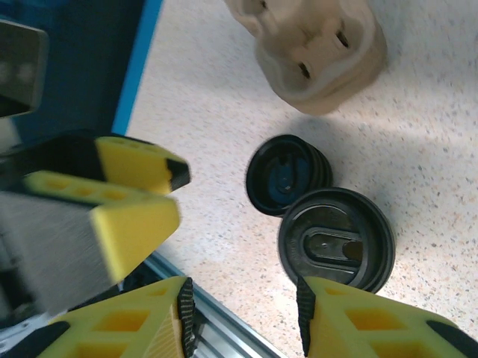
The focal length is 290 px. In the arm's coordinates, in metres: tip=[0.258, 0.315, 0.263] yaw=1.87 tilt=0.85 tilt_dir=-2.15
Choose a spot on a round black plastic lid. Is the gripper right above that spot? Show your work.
Round black plastic lid: at (336, 236)
Going straight down, the gripper lands at: (359, 257)
Offset right in the picture ≈ -0.015 m
Offset up in the picture ≈ 0.014 m
Picture right, in the arm's axes = (cos(yaw), sin(yaw)) = (cos(1.87), sin(1.87)) = (-0.295, 0.956)
Picture up, in the arm's axes = (-sin(yaw), cos(yaw)) = (-0.956, -0.295)
Move = offset right × picture right + offset up × picture up = -0.015 × (-0.295, 0.956) + 0.014 × (-0.956, -0.295) = (-0.009, -0.018) m
Target = tip + move = (0.258, 0.315) + (-0.009, -0.018) = (0.249, 0.297) m
Length of the move = √((-0.009)² + (-0.018)²) = 0.02012 m
Lined up (within 0.02 m)? 0.02012 ≥ 0.02, so no
